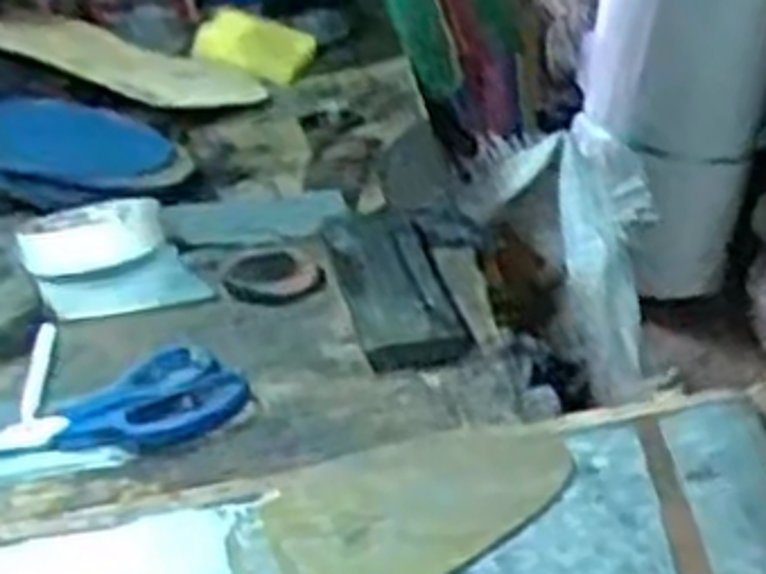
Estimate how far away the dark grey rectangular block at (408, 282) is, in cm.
83.9
